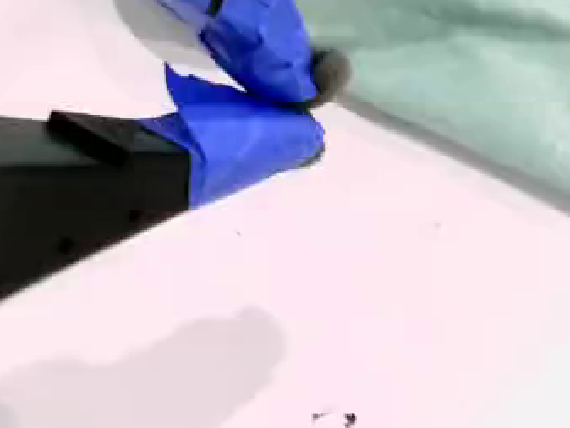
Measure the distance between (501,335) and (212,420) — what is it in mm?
69

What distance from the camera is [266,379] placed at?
0.589ft

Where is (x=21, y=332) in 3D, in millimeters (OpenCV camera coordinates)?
(-61, 30, 195)

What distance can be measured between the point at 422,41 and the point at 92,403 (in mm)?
127

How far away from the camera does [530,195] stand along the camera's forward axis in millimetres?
189

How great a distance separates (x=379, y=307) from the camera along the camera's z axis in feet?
0.600

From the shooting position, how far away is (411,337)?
0.178 meters

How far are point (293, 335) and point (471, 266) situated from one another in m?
0.048

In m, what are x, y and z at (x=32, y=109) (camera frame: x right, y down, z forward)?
(-0.068, -0.033, 0.216)

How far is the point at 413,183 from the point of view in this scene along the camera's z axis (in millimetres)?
197

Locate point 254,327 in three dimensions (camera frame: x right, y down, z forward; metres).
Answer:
(-0.007, 0.030, 0.186)

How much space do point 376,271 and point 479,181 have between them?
3.9cm

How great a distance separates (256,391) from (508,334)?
0.061 metres

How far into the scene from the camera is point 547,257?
18.1cm

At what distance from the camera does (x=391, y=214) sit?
7.64 inches

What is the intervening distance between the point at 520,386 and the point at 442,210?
0.052 m

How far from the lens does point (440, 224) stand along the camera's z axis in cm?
19.0

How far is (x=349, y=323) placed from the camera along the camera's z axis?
0.182 metres
